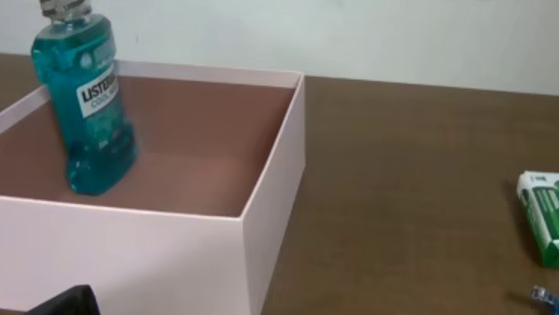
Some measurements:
**Find the depth of the spot at pixel (33, 240).**
0.281 m.

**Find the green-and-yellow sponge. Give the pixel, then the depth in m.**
I can't answer that: there isn't a green-and-yellow sponge in the photo.

**What distance is the spot at pixel (379, 155) from the camera at?**
0.466 m.

**Where in the image can you see a mouthwash bottle?**
(86, 90)

**Let me know the depth of the container at (116, 242).**
0.268 m.

